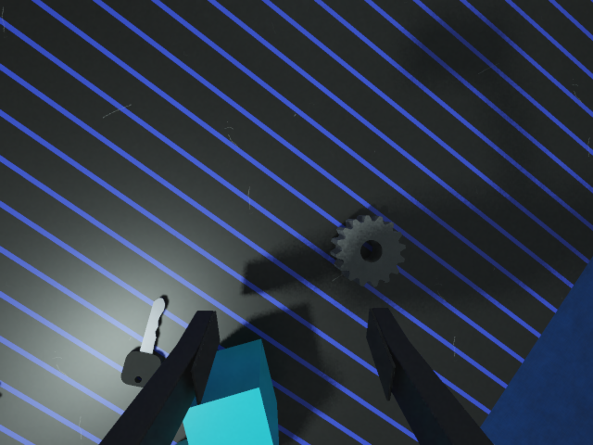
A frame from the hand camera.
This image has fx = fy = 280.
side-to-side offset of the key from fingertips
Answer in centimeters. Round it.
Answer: Left: 9 centimetres.
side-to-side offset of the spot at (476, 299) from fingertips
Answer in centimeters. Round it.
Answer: Right: 12 centimetres.
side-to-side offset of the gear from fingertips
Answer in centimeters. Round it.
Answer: Right: 5 centimetres.
